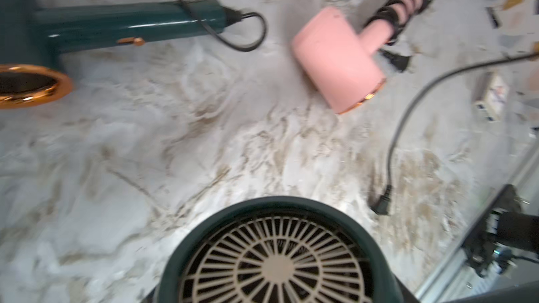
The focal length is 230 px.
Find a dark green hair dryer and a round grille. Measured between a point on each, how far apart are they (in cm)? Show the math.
Dark green hair dryer: at (16, 36), depth ≈ 16.8 cm
Round grille: at (277, 280), depth ≈ 7.0 cm
Difference across the image ≈ 22.7 cm
Depth difference = 16.8 − 7.0 = 9.8 cm
Straight-line distance = √(difference across the image² + depth difference²) = √(22.7² + 9.8²) = 24.7 cm
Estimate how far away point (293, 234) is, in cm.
8.4
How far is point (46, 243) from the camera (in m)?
0.212
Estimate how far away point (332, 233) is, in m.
0.083
